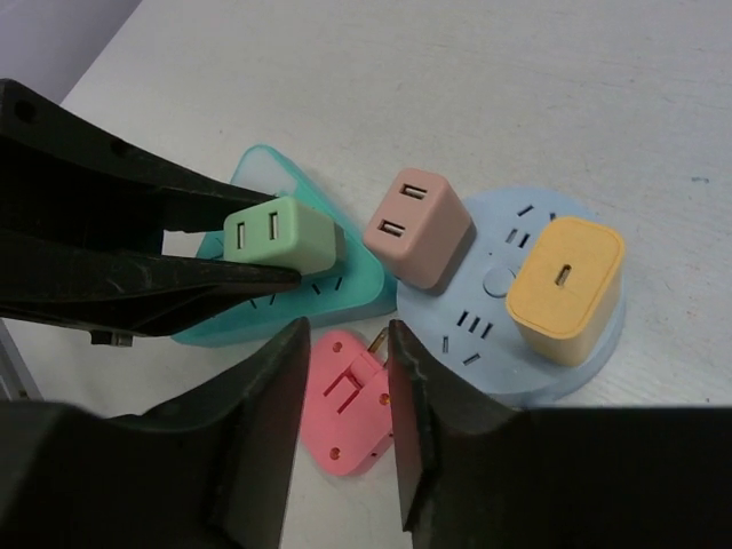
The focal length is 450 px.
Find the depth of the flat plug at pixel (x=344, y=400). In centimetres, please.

22.6cm

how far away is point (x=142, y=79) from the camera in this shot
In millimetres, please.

508mm

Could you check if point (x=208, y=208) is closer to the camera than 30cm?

Yes

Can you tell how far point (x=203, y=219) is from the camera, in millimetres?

214mm

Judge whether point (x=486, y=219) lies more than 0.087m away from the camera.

Yes

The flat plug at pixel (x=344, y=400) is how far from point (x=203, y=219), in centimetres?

11.3cm

